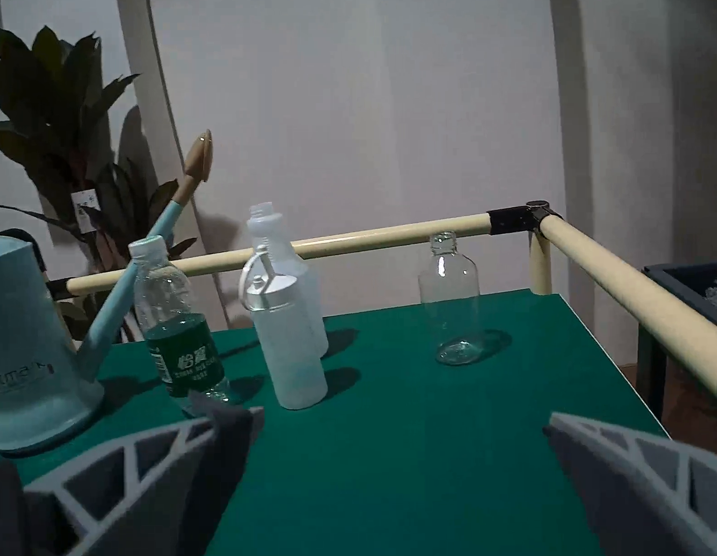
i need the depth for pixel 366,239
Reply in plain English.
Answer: Its depth is about 23.3 inches.
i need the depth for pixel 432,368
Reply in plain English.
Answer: Its depth is about 18.1 inches.
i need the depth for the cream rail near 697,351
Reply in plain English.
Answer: Its depth is about 7.7 inches.
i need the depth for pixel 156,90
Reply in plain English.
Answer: Its depth is about 60.4 inches.
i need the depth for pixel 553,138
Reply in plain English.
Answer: Its depth is about 51.7 inches.
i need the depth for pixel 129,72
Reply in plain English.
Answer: Its depth is about 54.5 inches.
